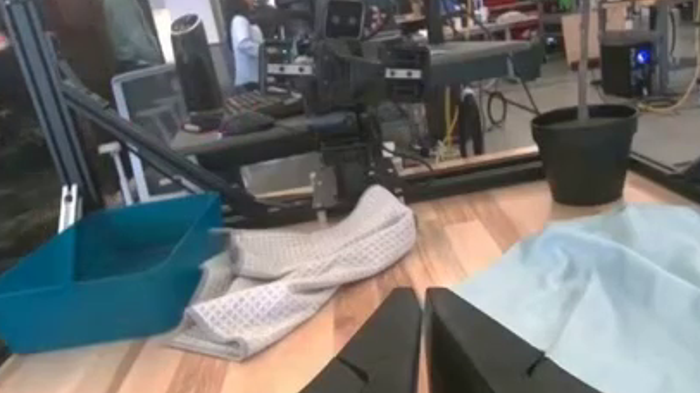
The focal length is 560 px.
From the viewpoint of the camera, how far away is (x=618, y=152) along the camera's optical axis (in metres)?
0.62

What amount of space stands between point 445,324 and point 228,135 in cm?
112.3

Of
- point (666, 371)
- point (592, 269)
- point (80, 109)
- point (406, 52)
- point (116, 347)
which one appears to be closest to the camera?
point (666, 371)

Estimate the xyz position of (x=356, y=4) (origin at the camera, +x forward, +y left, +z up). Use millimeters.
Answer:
(599, -7, 203)

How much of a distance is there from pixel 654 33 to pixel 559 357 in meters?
5.07

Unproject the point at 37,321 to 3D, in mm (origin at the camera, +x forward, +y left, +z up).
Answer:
(521, 291, -117)

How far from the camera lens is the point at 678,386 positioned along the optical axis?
33.7 centimetres

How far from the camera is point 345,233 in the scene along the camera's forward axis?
0.62 metres

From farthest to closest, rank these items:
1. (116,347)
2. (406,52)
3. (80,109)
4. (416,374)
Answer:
(80,109)
(406,52)
(116,347)
(416,374)

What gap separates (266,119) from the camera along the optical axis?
3.892 ft

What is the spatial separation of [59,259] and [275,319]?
0.31 m

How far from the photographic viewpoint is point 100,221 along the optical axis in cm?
74.0

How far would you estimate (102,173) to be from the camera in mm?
776

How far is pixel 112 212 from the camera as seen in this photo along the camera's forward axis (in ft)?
2.46

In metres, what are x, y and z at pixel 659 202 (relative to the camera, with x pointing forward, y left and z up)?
(0.615, -0.347, -0.007)

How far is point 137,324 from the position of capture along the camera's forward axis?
0.53 m

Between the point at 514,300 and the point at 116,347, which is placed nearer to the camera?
the point at 514,300

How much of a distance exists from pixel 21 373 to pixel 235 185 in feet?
1.15

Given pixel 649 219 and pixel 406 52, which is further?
pixel 406 52

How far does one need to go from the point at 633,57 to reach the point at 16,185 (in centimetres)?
488.6

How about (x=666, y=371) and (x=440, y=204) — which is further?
(x=440, y=204)

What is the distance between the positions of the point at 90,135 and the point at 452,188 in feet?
1.62

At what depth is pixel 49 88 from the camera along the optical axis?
2.341 ft
